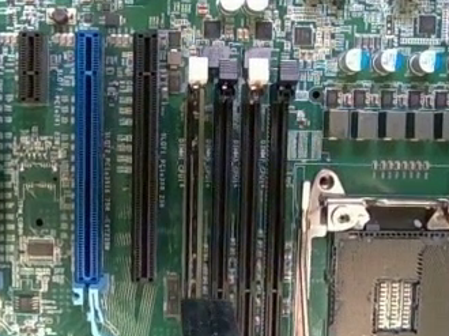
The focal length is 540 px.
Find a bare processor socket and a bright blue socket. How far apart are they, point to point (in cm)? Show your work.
Bare processor socket: pixel (396, 289), depth ≈ 20.1 cm
Bright blue socket: pixel (87, 158), depth ≈ 19.2 cm
Difference in the image plane ≈ 12.5 cm
Depth difference = 20.1 - 19.2 = 0.9 cm
Total distance = sqrt(difference in the image plane^2 + depth difference^2) = sqrt(12.5^2 + 0.9^2) = 12.5 cm
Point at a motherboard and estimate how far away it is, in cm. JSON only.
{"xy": [44, 227], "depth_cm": 20.0}
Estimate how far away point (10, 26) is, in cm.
19.5
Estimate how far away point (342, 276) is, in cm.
20.1
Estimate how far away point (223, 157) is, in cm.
19.5
